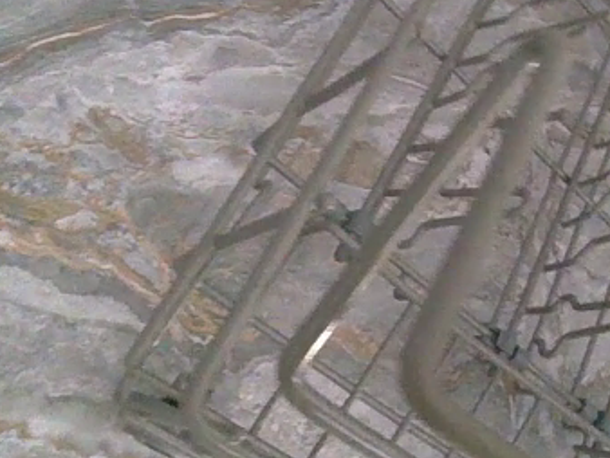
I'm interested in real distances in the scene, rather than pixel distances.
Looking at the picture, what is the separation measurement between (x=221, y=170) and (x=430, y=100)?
0.13 m

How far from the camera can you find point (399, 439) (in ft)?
1.17

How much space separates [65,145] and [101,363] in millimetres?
93

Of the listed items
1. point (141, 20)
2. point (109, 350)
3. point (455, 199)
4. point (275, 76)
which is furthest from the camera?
point (455, 199)

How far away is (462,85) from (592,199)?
0.12 m

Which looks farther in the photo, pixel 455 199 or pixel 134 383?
pixel 455 199

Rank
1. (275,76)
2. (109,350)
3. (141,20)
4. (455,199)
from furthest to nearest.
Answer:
(455,199), (275,76), (141,20), (109,350)

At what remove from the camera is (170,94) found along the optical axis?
0.34 meters

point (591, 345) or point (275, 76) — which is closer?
point (275, 76)

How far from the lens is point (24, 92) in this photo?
31.1 centimetres

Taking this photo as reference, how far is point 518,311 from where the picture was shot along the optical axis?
0.39 meters

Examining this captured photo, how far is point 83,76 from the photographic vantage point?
322 millimetres

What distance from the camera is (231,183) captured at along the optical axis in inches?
13.50

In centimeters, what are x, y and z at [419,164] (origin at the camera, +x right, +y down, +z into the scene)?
(6.4, -3.6, 39.2)

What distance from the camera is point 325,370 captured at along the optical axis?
34.7cm

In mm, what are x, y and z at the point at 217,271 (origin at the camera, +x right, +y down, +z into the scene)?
(-39, 20, 332)

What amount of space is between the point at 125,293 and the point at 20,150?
0.07 meters

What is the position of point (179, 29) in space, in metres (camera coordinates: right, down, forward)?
(-0.058, -0.093, 0.345)

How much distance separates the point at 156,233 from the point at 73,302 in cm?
4.5

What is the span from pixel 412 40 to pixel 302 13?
63 millimetres

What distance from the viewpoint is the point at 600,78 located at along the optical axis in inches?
18.09

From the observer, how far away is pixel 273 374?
34.0 centimetres

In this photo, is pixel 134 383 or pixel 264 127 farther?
pixel 264 127
